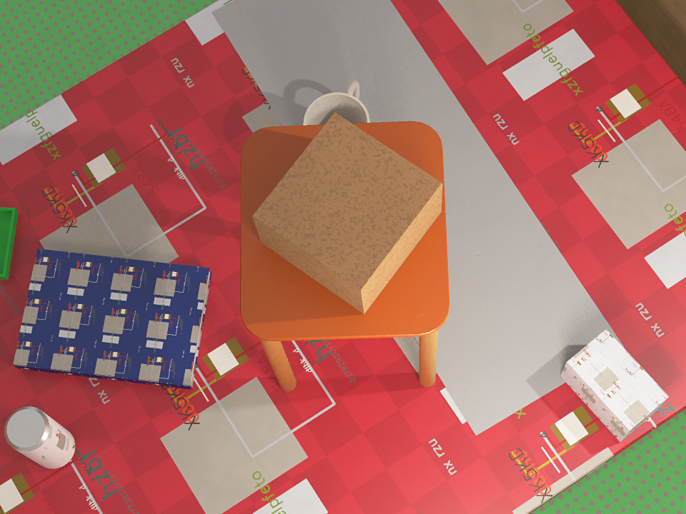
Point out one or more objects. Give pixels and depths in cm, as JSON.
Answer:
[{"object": "can", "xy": [39, 437], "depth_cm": 158.2}, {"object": "book", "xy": [113, 318], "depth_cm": 173.8}]

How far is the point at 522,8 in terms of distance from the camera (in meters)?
1.865

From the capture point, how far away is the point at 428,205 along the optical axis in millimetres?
1370

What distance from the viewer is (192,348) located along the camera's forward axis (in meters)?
1.721

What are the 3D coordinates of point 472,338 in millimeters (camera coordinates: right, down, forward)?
(163, 102, 1727)

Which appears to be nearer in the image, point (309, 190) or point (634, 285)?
point (309, 190)

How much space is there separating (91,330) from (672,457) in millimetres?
1281

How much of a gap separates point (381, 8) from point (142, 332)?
0.550 meters

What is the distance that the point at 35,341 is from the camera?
173.4 centimetres

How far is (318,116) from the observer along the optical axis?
1.765 m

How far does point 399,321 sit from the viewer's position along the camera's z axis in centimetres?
141.3

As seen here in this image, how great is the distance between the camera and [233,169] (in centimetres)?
181.5

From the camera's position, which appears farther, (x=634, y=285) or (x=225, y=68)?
(x=225, y=68)

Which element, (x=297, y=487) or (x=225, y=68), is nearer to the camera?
(x=297, y=487)

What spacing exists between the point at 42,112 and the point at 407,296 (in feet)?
2.246

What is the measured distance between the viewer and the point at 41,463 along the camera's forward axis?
5.466 ft

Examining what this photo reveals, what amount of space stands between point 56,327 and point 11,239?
141mm

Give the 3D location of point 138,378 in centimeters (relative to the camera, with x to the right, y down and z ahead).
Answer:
(-25.6, 15.2, 171.3)
